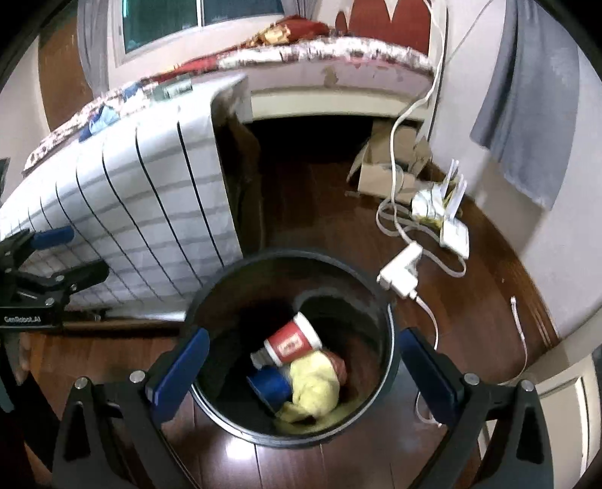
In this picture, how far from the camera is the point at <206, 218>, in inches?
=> 9.6
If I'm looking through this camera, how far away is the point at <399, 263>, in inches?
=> 20.0
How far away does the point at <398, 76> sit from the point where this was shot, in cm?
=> 62.7
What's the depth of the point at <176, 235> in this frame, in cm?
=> 25.1
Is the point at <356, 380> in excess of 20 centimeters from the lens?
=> yes
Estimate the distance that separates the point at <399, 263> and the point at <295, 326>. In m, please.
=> 0.297
